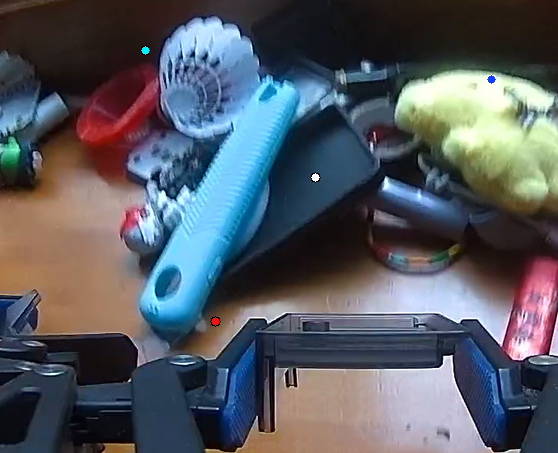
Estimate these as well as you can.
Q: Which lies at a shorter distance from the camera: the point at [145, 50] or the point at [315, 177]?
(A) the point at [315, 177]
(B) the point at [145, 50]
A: (A) the point at [315, 177]
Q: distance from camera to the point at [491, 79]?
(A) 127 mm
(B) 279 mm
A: (B) 279 mm
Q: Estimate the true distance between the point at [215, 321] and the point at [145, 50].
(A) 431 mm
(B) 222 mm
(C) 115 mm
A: (B) 222 mm
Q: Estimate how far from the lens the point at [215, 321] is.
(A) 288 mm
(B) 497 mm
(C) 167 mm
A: (A) 288 mm
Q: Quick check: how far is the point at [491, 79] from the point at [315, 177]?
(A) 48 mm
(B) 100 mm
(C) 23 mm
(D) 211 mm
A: (B) 100 mm
